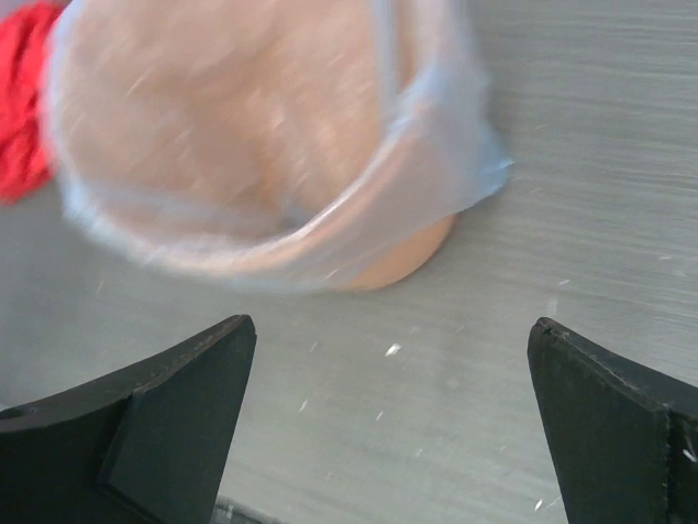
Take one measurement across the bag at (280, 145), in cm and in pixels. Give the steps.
Real size ~ 36.5 cm
Edges: (51, 145), (500, 145)
Apparent size = 500 - 51 = 449 px
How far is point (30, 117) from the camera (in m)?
0.570
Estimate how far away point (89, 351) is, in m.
0.550
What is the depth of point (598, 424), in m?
0.099
